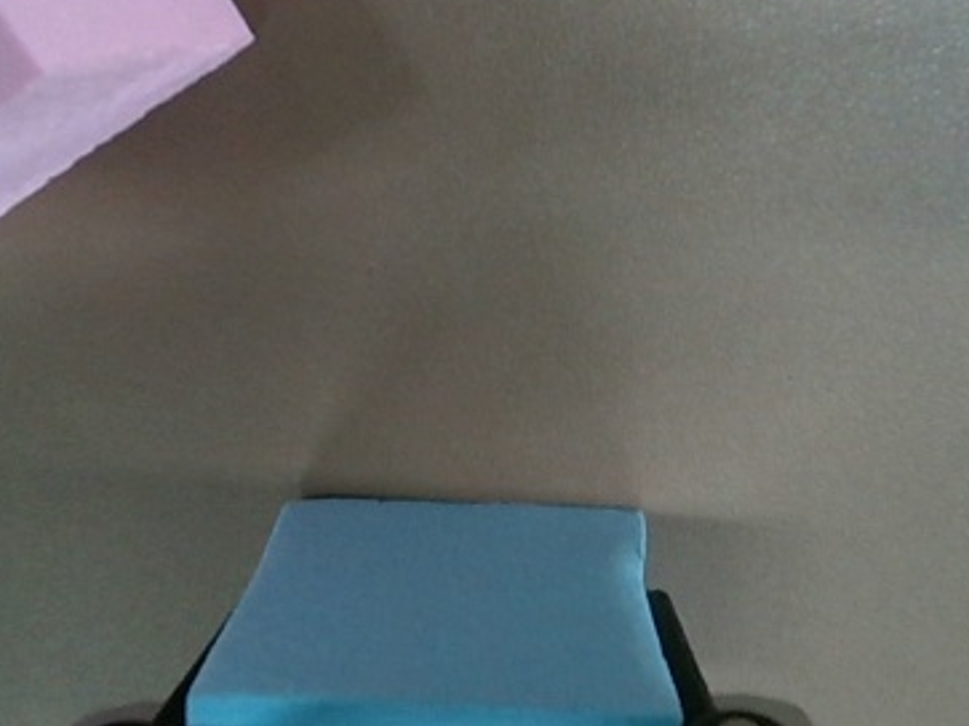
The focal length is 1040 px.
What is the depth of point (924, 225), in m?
0.152
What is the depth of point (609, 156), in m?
0.153
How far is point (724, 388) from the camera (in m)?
0.161
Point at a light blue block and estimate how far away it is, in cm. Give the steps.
Pixel: (436, 713)
Edges: (190, 699), (674, 699)
Apparent size = 674 - 190 = 484 px
True size ≈ 5.5 cm
Distance = focal length × true size / apparent size = 1040 × 5.5 / 484 = 11.8 cm
